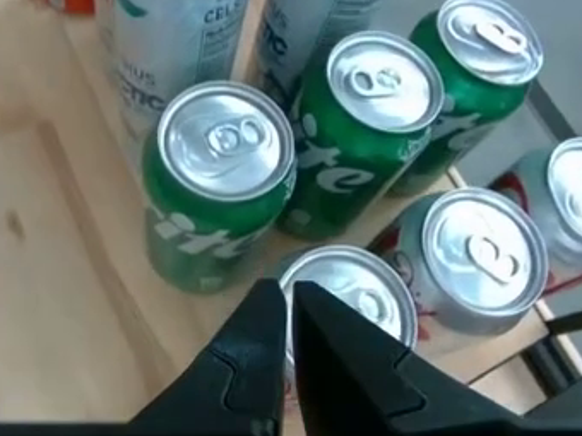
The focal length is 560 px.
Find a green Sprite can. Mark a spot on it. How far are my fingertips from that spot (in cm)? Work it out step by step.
Where the fingertips would meet: at (300, 310), depth ≈ 10.9 cm
Green Sprite can: at (218, 149), depth ≈ 21.6 cm
Ahead = object depth - fingertip depth = 21.6 - 10.9 = 10.7 cm
Right of the fingertips ≈ -2.1 cm
Down from the fingertips ≈ -4.4 cm
Distance = sqrt(ahead^2 + right^2 + down^2) = sqrt(10.7^2 + (-2.1)^2 + (-4.4)^2) = 11.8 cm
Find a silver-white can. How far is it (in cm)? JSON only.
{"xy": [579, 185], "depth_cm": 23.9}
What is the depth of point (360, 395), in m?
0.065
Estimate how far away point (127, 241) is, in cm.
36.8
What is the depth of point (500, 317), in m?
0.211
